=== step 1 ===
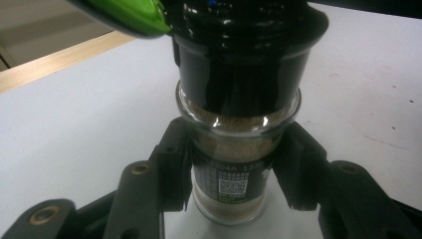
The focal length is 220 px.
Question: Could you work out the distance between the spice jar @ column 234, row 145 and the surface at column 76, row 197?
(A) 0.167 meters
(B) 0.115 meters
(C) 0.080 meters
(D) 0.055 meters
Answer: B

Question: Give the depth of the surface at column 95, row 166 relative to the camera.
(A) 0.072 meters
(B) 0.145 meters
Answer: B

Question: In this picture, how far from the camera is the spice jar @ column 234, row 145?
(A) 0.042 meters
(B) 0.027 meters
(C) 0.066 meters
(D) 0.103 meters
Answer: C

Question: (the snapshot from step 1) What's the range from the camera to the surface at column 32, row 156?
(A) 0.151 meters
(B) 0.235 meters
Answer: A

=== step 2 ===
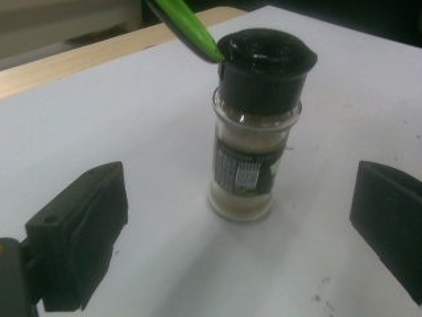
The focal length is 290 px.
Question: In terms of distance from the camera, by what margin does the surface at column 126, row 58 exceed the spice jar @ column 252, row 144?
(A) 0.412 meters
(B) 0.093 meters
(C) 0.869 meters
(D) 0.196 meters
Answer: D

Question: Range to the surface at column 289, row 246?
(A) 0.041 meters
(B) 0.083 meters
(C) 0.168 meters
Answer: C

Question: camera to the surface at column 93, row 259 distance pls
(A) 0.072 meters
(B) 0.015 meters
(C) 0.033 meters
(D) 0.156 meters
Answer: A

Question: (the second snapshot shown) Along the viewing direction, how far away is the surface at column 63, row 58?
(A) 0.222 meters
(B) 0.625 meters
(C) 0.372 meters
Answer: C

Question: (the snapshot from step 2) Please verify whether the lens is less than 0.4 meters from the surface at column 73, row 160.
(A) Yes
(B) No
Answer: A

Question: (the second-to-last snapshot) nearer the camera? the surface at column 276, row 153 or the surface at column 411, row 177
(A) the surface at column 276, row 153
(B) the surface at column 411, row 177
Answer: A

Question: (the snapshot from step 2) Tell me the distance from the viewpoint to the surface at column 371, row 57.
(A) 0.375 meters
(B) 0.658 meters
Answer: A

